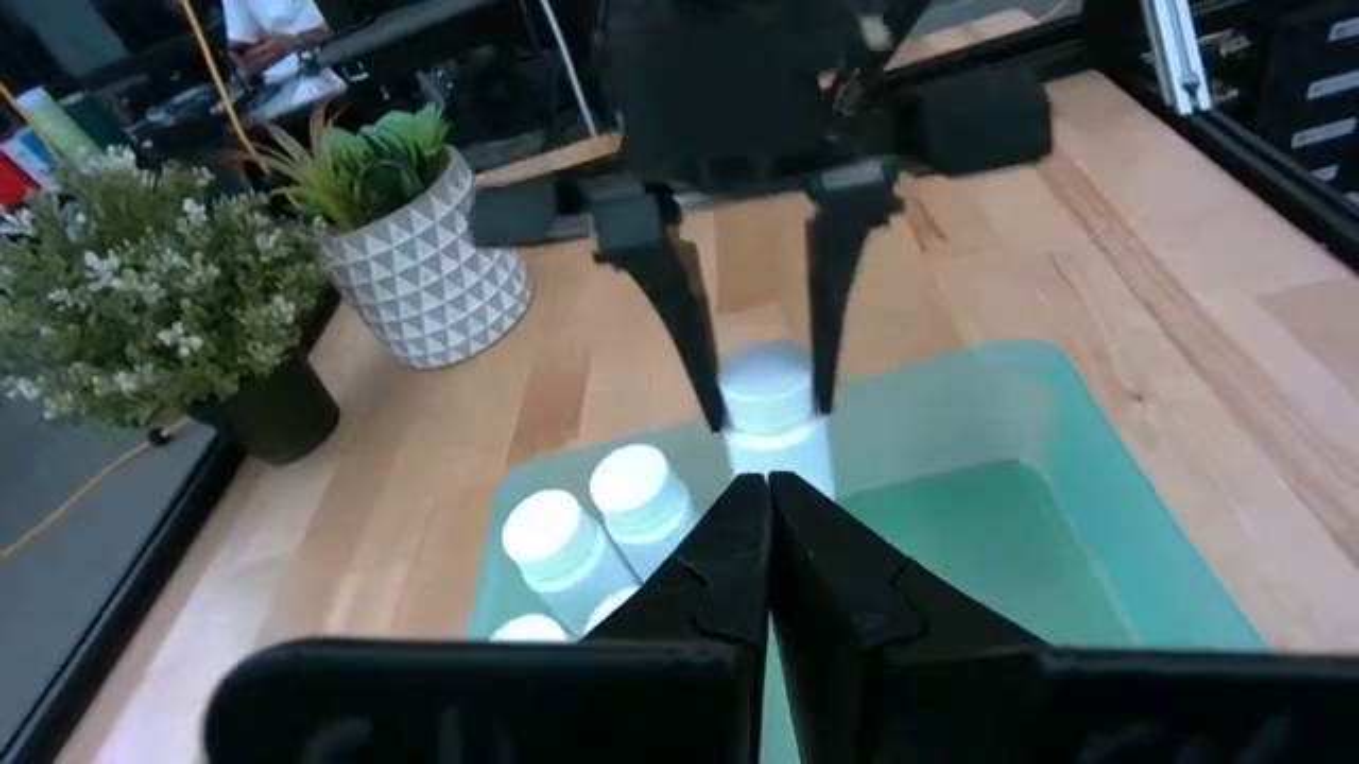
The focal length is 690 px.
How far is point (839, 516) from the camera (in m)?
0.09
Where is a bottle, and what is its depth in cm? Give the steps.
Position in the image: (640, 491)
Opposite edges: (607, 530), (679, 480)
Size in the image = sqrt((679 - 607)^2 + (530 - 480)^2) = 88 px
Physical size ≈ 3.7 cm
Depth = focal length * physical size / size in the image = 690 * 3.7 / 88 = 29.0 cm
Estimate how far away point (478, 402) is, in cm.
49.8
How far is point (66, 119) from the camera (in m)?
1.98
